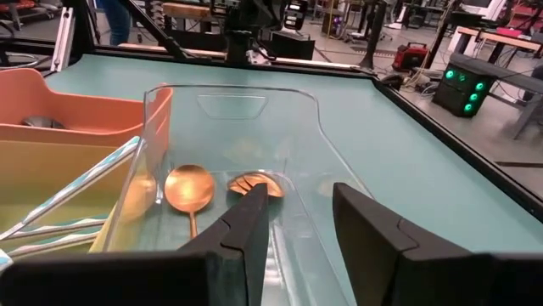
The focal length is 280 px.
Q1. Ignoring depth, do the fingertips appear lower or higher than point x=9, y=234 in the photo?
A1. higher

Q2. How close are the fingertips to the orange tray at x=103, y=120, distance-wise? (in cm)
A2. 36.3

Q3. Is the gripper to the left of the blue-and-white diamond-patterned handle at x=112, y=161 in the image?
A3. no

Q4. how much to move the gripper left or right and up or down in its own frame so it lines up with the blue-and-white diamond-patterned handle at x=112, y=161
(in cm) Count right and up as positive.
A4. [-14.3, -3.3]

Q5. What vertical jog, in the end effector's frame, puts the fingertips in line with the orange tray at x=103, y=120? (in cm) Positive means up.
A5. -3.5

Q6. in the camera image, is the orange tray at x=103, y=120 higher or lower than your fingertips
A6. higher

